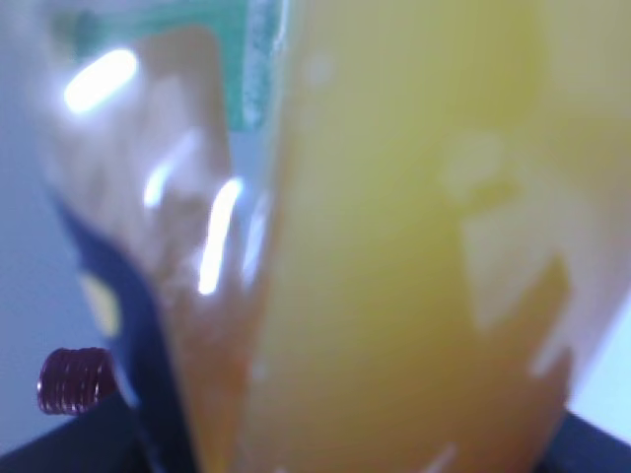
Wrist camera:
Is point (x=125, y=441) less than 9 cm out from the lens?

yes

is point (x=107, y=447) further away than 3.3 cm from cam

yes

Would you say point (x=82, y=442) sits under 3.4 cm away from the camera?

no

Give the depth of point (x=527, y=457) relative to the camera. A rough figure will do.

~7 cm

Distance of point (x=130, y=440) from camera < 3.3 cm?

no

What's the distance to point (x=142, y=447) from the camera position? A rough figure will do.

~7 cm

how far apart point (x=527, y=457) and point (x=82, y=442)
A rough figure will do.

~6 cm

